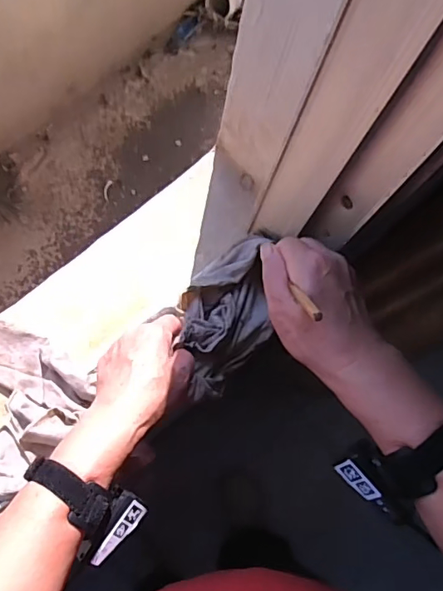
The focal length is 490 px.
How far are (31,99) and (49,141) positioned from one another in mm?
135

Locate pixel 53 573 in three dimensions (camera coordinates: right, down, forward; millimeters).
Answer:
(-120, 198, 310)

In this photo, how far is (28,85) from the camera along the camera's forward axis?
1539 millimetres

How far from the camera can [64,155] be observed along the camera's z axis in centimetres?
168.7

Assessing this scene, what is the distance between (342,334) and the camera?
15.14 inches

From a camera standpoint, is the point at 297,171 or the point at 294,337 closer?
the point at 294,337

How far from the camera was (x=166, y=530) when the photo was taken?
4.623ft

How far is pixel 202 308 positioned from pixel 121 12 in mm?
1384

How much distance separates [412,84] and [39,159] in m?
1.541

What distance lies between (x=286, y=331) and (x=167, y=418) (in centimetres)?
112.9

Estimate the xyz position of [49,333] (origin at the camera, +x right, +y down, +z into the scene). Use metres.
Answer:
(-0.193, 0.044, 0.542)

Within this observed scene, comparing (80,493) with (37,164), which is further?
(37,164)

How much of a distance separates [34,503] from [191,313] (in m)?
0.251

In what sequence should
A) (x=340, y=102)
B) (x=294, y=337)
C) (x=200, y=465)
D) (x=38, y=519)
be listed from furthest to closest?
(x=200, y=465)
(x=294, y=337)
(x=340, y=102)
(x=38, y=519)

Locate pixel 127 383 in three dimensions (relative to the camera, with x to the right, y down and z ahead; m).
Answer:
(-0.078, 0.074, 0.398)

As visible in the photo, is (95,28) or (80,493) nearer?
(80,493)

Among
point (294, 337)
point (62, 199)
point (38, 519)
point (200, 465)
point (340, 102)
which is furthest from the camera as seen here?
point (62, 199)

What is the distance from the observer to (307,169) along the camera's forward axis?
1.412 feet

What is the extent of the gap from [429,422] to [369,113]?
0.660 feet

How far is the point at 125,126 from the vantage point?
5.793 ft

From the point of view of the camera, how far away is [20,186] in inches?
64.75

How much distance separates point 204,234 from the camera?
603 mm

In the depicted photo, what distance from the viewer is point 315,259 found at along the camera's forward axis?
40.0 cm
